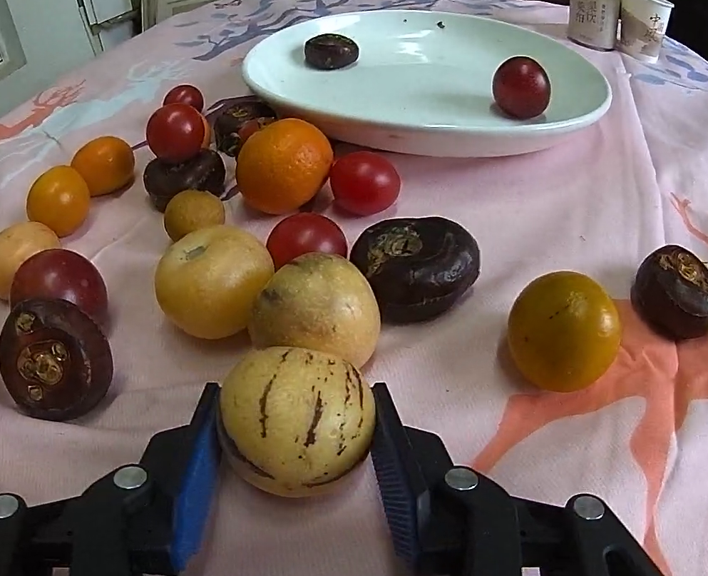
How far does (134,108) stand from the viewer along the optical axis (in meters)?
0.32

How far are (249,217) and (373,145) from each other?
7.2 centimetres

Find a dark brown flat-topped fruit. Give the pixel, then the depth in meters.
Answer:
(415, 265), 0.149 meters

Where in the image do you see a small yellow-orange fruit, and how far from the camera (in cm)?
(565, 330), 11.7 cm

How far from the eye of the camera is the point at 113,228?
0.669ft

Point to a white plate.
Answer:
(438,123)

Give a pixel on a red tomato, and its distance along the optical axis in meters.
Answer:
(306,239), 0.156 meters

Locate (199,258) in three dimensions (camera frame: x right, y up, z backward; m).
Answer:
(-0.051, 0.010, -0.138)

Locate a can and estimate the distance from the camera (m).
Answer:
(593, 11), 0.386 m

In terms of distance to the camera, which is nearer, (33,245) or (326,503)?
(326,503)

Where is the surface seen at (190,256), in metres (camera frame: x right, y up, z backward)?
(-0.055, 0.011, -0.141)

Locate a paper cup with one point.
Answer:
[645, 23]

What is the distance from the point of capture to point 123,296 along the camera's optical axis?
6.62 inches

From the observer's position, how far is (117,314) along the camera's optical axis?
0.16 m

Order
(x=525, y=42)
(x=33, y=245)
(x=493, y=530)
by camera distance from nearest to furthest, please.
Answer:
1. (x=493, y=530)
2. (x=33, y=245)
3. (x=525, y=42)

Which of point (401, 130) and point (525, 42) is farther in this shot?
point (525, 42)

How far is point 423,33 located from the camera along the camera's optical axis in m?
0.36

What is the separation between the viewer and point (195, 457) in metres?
0.09

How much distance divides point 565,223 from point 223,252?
0.501ft

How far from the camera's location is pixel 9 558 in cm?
4.4

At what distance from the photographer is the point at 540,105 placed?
0.785ft

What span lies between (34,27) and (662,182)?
1.58 metres

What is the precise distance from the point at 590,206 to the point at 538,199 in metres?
0.03
